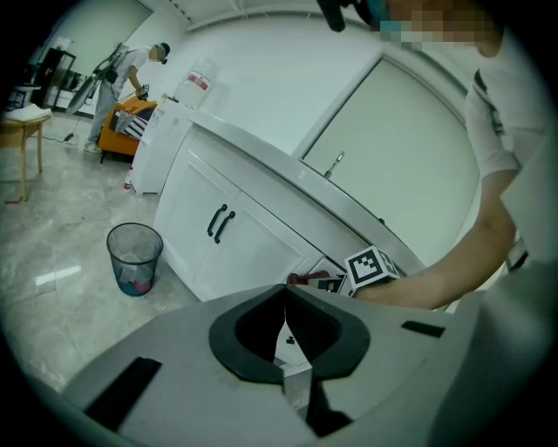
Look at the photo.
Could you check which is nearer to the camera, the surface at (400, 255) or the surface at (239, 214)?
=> The surface at (400, 255) is nearer.
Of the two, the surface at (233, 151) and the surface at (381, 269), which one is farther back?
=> It would be the surface at (233, 151).
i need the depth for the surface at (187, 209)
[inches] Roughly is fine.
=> I'd say 16 inches.
